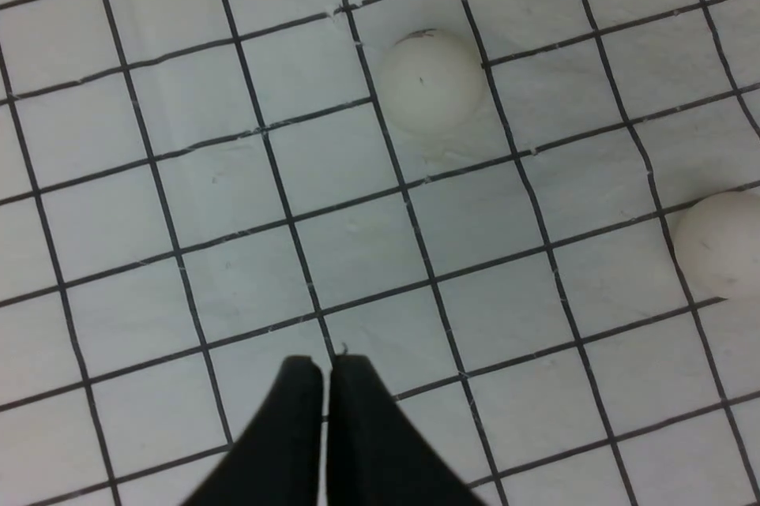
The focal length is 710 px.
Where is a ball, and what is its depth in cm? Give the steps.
Location: (734, 242)
Endpoints: (719, 194), (753, 295)
Apparent size = √((753 - 719)² + (295 - 194)²) = 107 px
Real size ≈ 3.8 cm
Distance from the camera = focal length × real size / apparent size = 710 × 3.8 / 107 = 25.2 cm
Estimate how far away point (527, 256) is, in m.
0.285
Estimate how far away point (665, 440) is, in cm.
27.9
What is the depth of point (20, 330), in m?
0.280
